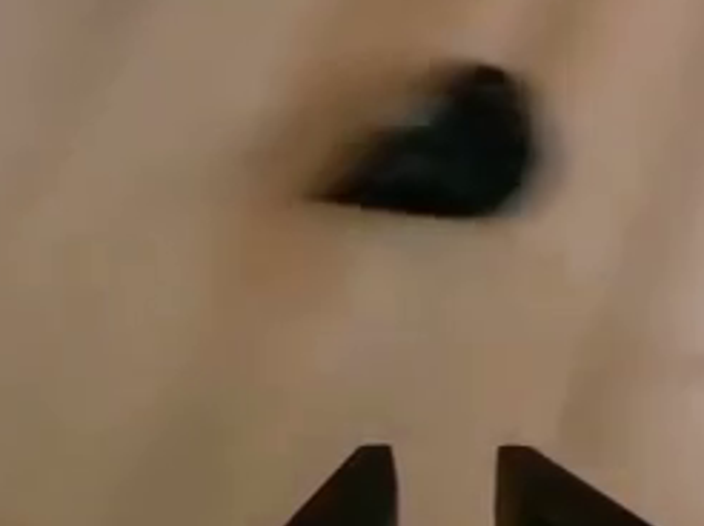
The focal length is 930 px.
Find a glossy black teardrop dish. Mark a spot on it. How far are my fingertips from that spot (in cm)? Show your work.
Where the fingertips would meet: pixel (470, 501), depth ~ 10.9 cm
Glossy black teardrop dish: pixel (445, 167), depth ~ 28.2 cm
Ahead = object depth - fingertip depth = 28.2 - 10.9 = 17.3 cm
Right of the fingertips ~ 0.9 cm
Down from the fingertips ~ -7.2 cm
Distance = sqrt(ahead**2 + right**2 + down**2) = sqrt(17.3**2 + 0.9**2 + (-7.2)**2) = 18.8 cm
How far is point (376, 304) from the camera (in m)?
0.285
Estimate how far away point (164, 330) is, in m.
0.255
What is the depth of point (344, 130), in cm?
28.0
